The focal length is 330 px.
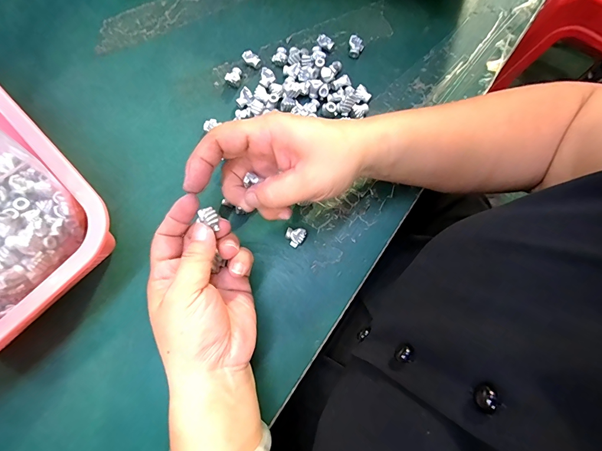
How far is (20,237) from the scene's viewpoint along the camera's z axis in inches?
9.16

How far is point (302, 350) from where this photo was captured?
0.929 feet

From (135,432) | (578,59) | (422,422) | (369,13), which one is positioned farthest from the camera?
(578,59)

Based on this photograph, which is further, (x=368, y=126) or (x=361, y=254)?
(x=361, y=254)

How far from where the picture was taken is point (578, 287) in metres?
0.157

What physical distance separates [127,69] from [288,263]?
0.850 ft

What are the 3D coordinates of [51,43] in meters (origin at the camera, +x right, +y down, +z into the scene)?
(-0.261, -0.190, 0.350)

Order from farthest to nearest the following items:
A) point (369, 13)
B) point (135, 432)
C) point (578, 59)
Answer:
point (578, 59), point (369, 13), point (135, 432)

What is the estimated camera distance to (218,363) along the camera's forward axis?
0.695ft

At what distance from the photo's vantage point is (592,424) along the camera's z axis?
125mm

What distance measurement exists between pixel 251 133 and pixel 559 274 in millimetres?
187

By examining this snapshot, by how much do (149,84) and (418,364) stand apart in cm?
34.7

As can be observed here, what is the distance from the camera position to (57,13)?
0.359 meters

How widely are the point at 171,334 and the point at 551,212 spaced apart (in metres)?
0.238

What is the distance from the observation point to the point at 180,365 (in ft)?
0.668

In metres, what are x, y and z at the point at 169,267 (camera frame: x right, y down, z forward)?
(-0.093, 0.030, 0.236)

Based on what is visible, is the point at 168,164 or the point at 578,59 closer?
the point at 168,164

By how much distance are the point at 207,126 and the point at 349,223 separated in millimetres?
163

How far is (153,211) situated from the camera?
0.313 m

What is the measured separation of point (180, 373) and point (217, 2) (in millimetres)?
366

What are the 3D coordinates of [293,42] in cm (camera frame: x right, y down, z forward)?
(-0.8, -19.1, 35.0)

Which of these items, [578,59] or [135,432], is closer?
[135,432]

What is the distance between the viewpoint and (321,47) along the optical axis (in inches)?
13.40
